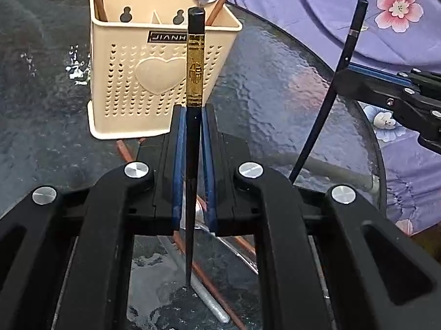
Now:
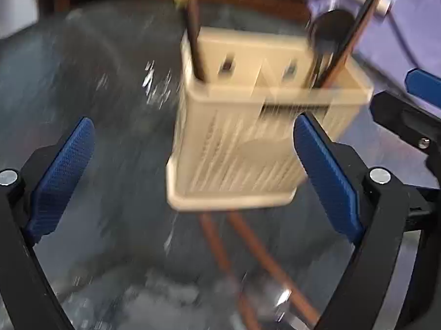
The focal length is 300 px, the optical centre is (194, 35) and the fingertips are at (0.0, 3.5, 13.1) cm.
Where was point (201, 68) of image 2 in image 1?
[103, 8]
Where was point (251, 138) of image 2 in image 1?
[145, 59]
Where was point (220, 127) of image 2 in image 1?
[119, 48]
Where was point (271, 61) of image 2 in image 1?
[163, 6]
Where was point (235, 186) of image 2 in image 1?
[142, 113]
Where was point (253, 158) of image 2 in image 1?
[151, 82]
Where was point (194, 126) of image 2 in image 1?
[100, 50]
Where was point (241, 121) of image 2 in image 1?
[135, 44]
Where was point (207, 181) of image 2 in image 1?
[118, 106]
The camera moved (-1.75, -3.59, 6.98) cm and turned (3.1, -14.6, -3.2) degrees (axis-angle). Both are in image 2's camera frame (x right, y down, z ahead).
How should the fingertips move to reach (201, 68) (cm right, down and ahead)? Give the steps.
In image 1: (103, 8)
Lens distortion: small
Without the rotation = (103, 8) rotated by (-3.1, 14.6, 3.2) degrees = (183, 22)
Parallax in y = 22 - 68 = -46 px
Pixels from centre = 22 - 35 = -13 px
Depth = (focal length * move down - pixels from centre * move ahead) / parallax = (300 * (-3.59) - (-13) * 6.98) / (-46) = (-1077 - (-90.74)) / (-46) = -986.26 / (-46) = 21.4 cm
Right of the camera = (x - centre x) * depth / focal length = (201 - 194) * 21.4 / 300 = 0.5 cm
Down from the camera = (y - centre y) * depth / focal length = (68 - 35) * 21.4 / 300 = 2.4 cm
Offset = (right, down, depth) - fingertips = (0.5, 2.4, 21.4) - (0.0, 3.5, 13.1) = (0.5, -1.1, 8.3) cm
Is that point where the fingertips would close? no
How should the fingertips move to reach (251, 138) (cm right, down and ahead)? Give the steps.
In image 1: (145, 59)
Lens distortion: too large to triangulate
Estimated depth: about 20.2 cm
Right of the camera: about 4.1 cm
Down from the camera: about 7.4 cm
Offset = (right, down, depth) - fingertips = (4.1, 7.4, 20.2) - (0.0, 3.5, 13.1) = (4.1, 3.9, 7.1) cm
Is that point where the fingertips would close? no
